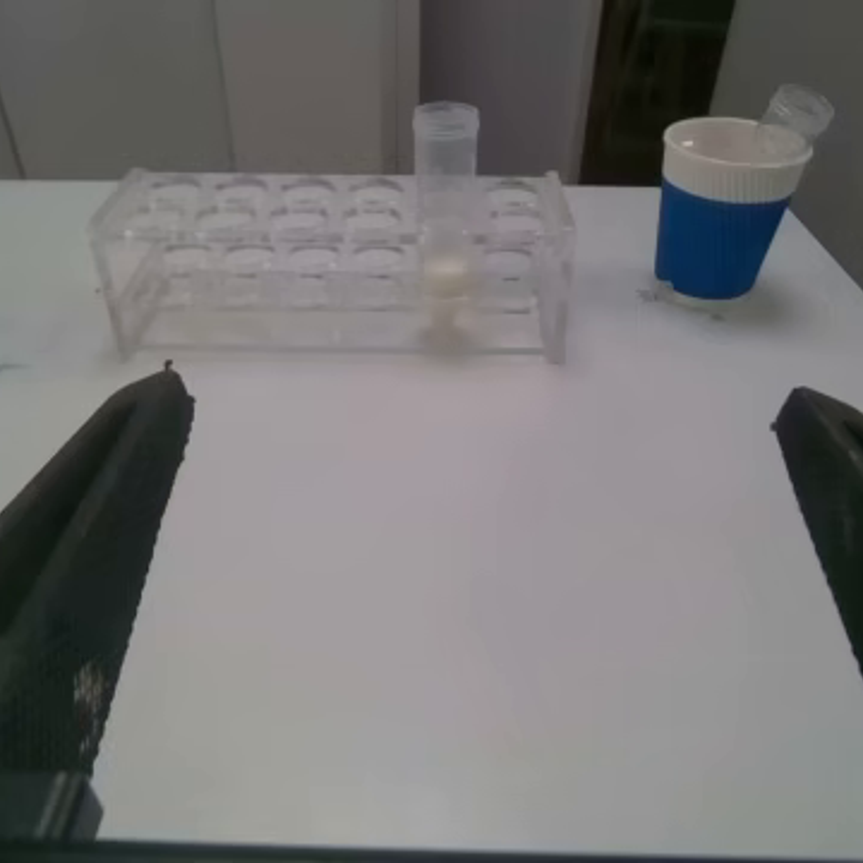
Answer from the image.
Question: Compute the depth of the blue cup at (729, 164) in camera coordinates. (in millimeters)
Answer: approx. 396 mm

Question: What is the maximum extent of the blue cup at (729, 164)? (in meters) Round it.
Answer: approx. 0.10 m

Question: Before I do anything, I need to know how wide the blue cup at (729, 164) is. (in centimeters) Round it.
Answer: approx. 6 cm

